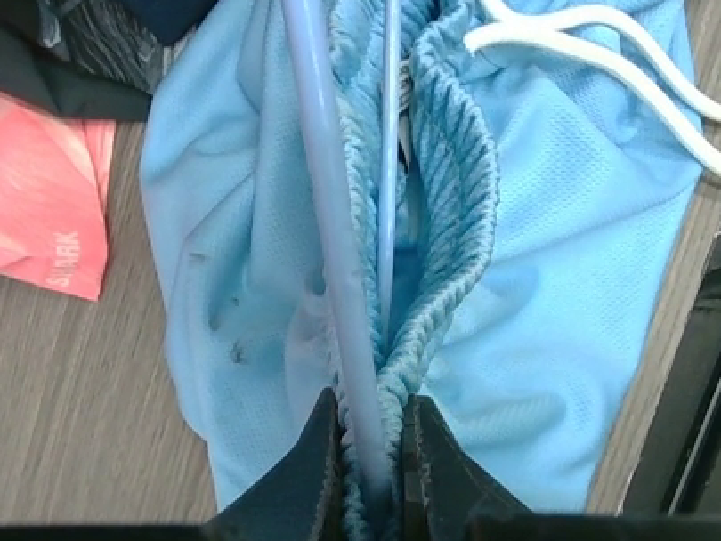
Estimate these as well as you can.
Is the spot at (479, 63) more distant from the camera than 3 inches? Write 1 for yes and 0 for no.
1
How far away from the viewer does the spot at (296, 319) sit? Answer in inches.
around 9 inches
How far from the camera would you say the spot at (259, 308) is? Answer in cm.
around 23 centimetres
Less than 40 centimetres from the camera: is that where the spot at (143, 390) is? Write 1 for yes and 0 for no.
1
